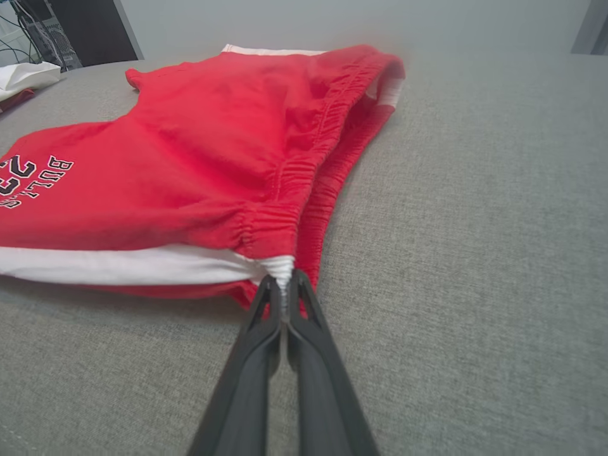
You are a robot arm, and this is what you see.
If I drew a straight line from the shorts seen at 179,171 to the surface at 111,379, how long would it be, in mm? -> My estimate is 126 millimeters.
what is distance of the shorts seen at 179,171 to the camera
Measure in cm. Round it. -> Looks like 20 centimeters.
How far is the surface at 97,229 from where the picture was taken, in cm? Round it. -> Maybe 15 centimeters.
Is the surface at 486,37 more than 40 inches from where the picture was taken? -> nope
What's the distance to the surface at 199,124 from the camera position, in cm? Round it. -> Around 23 centimeters.
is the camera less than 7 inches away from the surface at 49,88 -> nope
